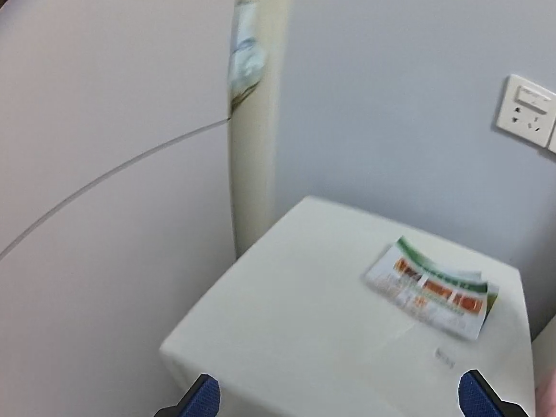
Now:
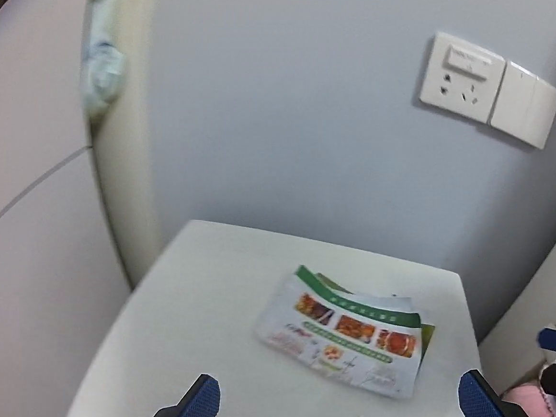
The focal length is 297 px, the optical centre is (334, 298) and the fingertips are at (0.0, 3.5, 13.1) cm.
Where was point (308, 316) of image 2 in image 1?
[403, 274]
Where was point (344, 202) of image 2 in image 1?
[433, 199]
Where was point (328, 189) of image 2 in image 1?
[422, 187]
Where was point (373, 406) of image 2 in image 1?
[448, 341]
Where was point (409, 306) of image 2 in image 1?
[479, 279]
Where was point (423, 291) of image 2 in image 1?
[490, 273]
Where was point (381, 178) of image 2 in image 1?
[464, 183]
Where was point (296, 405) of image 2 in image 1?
[392, 330]
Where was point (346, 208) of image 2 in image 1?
[435, 204]
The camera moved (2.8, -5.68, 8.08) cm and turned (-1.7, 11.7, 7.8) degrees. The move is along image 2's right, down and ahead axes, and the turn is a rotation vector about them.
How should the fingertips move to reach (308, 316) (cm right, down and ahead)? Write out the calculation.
Match in image 1: (403, 274)
Lens distortion: small
Corrected for the turn = (403, 274) rotated by (1.7, -11.7, -7.8) degrees = (337, 261)
Disparity in y = 261 - 316 = -55 px
Pixels from centre = 261 - 298 = -37 px
Depth = (focal length · move down - pixels from centre · move ahead) / disparity = (297 · (-5.68) - (-37) · 8.08) / (-55) = (-1686.96 - (-298.96)) / (-55) = -1388 / (-55) = 25.2 cm
Right of the camera = (x - centre x) · depth / focal length = (308 - 334) · 25.2 / 297 = -2.2 cm
Down from the camera = (y - centre y) · depth / focal length = (316 - 298) · 25.2 / 297 = 1.5 cm
From the fingertips = (right, down, depth) - fingertips = (-2.2, 1.5, 25.2) - (0.0, 3.5, 13.1) = (-2.2, -2.0, 12.1) cm
Would the fingertips close on that exact spot? no
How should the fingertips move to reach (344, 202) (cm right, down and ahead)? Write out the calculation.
Match in image 1: (433, 199)
Lens distortion: too large to triangulate
Depth ≈ 35.2 cm
Right of the camera ≈ 1.2 cm
Down from the camera ≈ -11.7 cm
From the fingertips = (right, down, depth) - fingertips = (1.2, -11.7, 35.2) - (0.0, 3.5, 13.1) = (1.2, -15.2, 22.1) cm
Would the fingertips close on that exact spot? no
